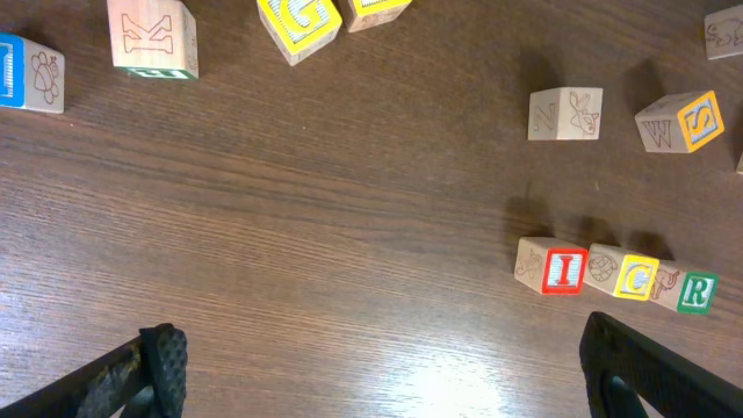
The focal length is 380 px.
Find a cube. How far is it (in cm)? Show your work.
Position in the image: (563, 108)
Endpoints: (565, 87), (565, 139)
Apparent size = 139 - 87 = 52 px
Real size ~ 3.0 cm
Distance from the camera = focal length * real size / apparent size = 380 * 3.0 / 52 = 21.9 cm
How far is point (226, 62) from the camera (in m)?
0.204
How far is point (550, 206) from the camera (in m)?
0.262
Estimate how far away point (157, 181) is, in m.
0.206
